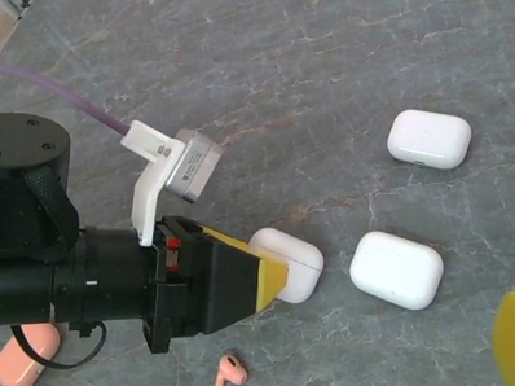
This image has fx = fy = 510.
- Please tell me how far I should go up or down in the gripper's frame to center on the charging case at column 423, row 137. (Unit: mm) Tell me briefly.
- Move 109 mm down.
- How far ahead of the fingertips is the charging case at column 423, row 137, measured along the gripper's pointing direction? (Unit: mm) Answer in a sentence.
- Along the tool axis, the charging case at column 423, row 137 sits beyond the tool tip by 279 mm.
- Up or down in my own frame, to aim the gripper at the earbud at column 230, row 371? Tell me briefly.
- Go down.
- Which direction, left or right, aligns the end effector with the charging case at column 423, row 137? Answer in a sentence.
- To reach the charging case at column 423, row 137, the hand has to go right.
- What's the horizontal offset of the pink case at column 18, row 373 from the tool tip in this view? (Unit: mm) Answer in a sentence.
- The sideways correction needed to align the end effector with the pink case at column 18, row 373 is 186 mm left.
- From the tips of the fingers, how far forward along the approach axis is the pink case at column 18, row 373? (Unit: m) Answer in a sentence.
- The remaining forward travel before the fingers are even with the pink case at column 18, row 373 is 0.217 m.
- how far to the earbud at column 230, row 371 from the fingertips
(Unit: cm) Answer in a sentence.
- The earbud at column 230, row 371 lies roughly 30.0 cm from the fingertips.
